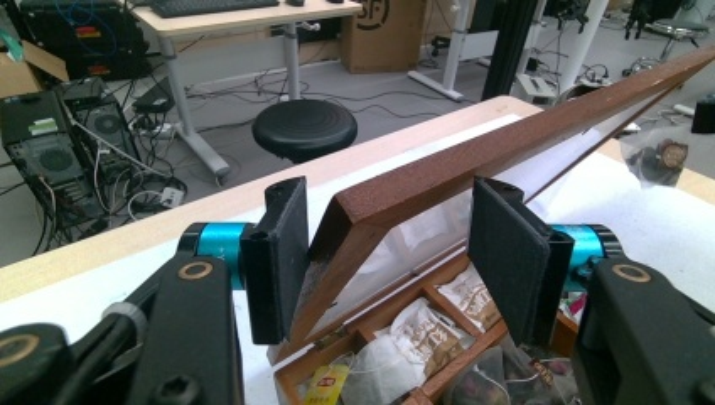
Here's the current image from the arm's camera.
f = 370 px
Tell me by how much the surface at (161, 80) is farther from the camera than the surface at (511, 211). Answer in m. 2.27
What distance separates the surface at (447, 378) from the camera, in m? 0.23
Is the surface at (53, 245) farther from the camera than the surface at (127, 86), or is it the other way around? surface at (127, 86)
Depth of the surface at (220, 169) from the viewer, in m? 1.56
From the camera, how far is the surface at (459, 37), in m? 2.20
What is the true 3D distance from the surface at (127, 86) to the surface at (161, 80), in m? 0.22
The surface at (511, 211) and the surface at (220, 169): distance, in m? 1.61
